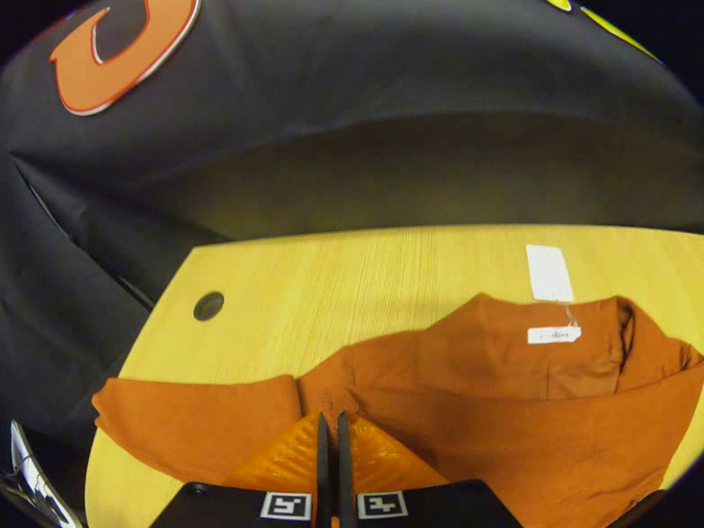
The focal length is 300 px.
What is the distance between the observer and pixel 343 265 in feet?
1.18

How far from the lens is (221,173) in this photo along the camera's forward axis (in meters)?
0.32

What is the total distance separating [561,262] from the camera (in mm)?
282

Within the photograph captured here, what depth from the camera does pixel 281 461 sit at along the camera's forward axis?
8.2 cm

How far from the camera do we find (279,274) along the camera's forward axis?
0.38 metres

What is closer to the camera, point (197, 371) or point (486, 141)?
point (486, 141)

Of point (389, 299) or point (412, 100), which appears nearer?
point (412, 100)

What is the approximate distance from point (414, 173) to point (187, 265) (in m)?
0.41

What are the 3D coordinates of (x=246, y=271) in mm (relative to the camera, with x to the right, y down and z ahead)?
(-151, 10, 398)

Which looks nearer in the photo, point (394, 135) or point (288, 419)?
point (288, 419)

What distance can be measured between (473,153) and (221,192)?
0.31 meters

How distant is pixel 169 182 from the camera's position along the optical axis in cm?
32.1

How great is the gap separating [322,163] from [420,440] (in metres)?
0.32

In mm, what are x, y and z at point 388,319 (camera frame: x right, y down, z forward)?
(38, 63, 285)

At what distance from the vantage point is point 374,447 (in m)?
0.10

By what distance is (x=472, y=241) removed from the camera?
339mm

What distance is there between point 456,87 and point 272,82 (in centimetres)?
17.0
